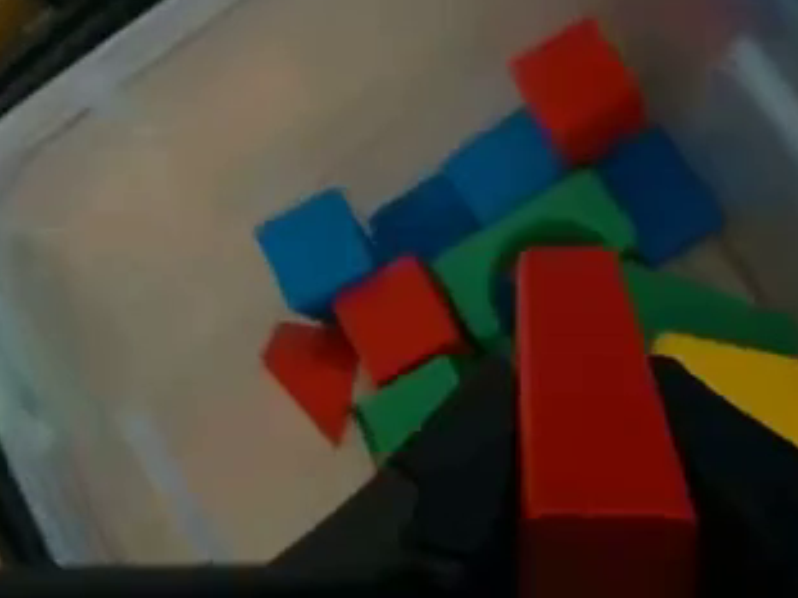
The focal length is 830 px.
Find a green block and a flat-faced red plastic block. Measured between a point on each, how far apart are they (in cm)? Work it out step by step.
Green block: pixel (570, 216), depth ≈ 26.4 cm
Flat-faced red plastic block: pixel (393, 314), depth ≈ 24.9 cm
Gap in the image plane ≈ 6.2 cm
Depth gap = 26.4 - 24.9 = 1.5 cm
Straight-line distance = √(gap in the image plane² + depth gap²) = √(6.2² + 1.5²) = 6.4 cm
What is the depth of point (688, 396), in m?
0.091
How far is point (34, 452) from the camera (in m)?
0.168
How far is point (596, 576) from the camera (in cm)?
7.2
